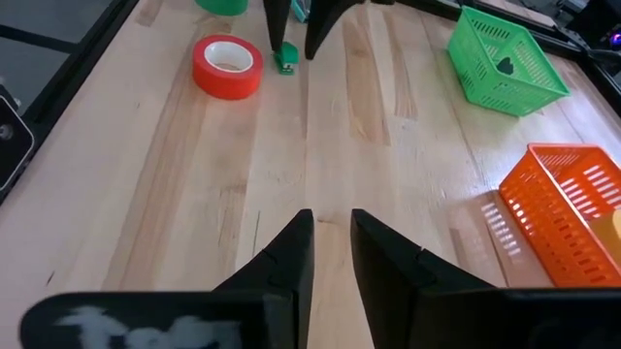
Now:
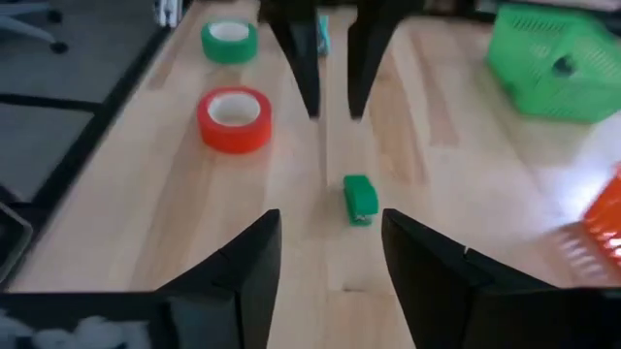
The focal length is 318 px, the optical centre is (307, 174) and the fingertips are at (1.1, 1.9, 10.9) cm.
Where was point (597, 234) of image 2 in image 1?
[507, 199]
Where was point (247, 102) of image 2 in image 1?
[241, 52]
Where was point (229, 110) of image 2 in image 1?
[224, 56]
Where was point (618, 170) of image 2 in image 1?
[531, 149]
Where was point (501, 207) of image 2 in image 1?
[443, 173]
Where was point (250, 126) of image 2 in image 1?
[244, 75]
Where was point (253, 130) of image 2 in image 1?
[246, 79]
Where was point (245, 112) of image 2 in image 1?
[238, 61]
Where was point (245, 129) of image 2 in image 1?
[240, 77]
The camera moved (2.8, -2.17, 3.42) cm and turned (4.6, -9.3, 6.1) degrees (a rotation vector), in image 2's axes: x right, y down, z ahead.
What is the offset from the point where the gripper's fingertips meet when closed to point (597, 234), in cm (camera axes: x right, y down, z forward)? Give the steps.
Same point in image 1: (507, 199)
Lens distortion: small
With the camera's turn undone = (507, 199) rotated by (-4.6, 9.3, -6.1) degrees = (593, 202)
Parallax in y = 202 − 234 = -32 px
Pixels from centre = 202 − 174 = 28 px
Depth = (focal length × move down − pixels from centre × move ahead) ÷ parallax = (318 × (-2.17) − 28 × 3.42) ÷ (-32) = (-690.06 − 95.76) ÷ (-32) = -785.82 ÷ (-32) = 24.6 cm
Right of the camera ≈ 22.7 cm
Down from the camera ≈ 4.7 cm
From the fingertips = (right, down, depth) − fingertips = (22.7, 4.7, 24.6) − (1.1, 1.9, 10.9) = (21.6, 2.8, 13.7) cm
Would closing now pinch that exact spot? no
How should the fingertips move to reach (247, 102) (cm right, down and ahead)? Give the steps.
Same point in image 1: (241, 52)
Lens distortion: small
With the camera's turn undone = (241, 52) rotated by (-4.6, 9.3, -6.1) degrees = (284, 87)
Parallax in x = 284 − 247 = 37 px
Pixels from centre = 284 − 307 = -23 px
Depth = (focal length × move right − pixels from centre × move ahead) ÷ parallax = (318 × 2.8 − (-23) × 3.42) ÷ 37 = (890.4 − (-78.66)) ÷ 37 = 969.06 ÷ 37 = 26.2 cm
Right of the camera = (x − centre x) × depth ÷ focal length = (247 − 307) × 26.2 ÷ 318 = -4.9 cm
Down from the camera = (y − centre y) × depth ÷ focal length = (102 − 174) × 26.2 ÷ 318 = -5.9 cm
From the fingertips = (right, down, depth) − fingertips = (-4.9, -5.9, 26.2) − (1.1, 1.9, 10.9) = (-6.0, -7.8, 15.3) cm
Would closing now pinch that exact spot? no
